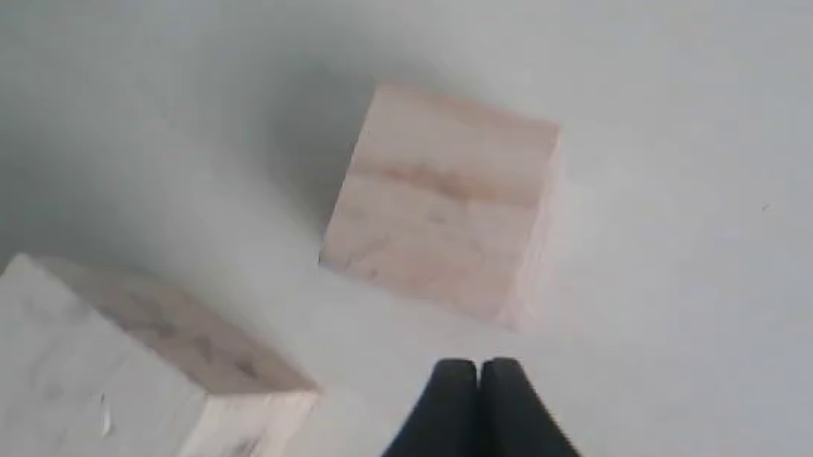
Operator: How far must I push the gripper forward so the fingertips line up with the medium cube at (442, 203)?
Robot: About 99 millimetres
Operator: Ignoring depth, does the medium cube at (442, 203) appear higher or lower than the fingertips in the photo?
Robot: Higher
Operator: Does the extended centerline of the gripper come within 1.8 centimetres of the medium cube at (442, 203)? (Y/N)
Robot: Y
